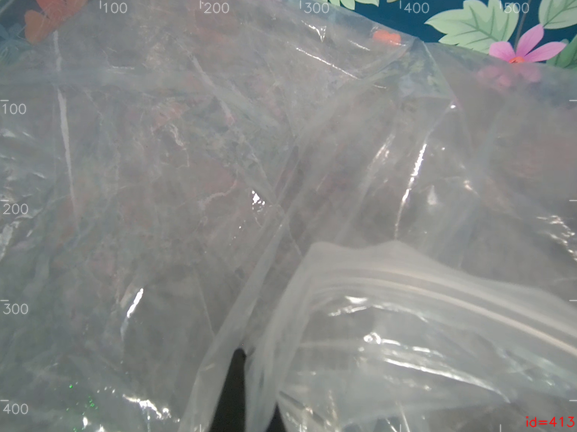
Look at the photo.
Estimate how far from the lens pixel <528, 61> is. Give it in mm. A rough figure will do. 294 millimetres.
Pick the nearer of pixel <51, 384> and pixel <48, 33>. Pixel <51, 384>.
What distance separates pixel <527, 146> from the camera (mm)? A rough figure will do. 268 millimetres.
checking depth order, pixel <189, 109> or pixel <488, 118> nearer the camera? Pixel <189, 109>.
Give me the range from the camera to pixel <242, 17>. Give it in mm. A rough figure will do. 276 millimetres.
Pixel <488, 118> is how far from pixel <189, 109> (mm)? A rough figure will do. 290 millimetres.
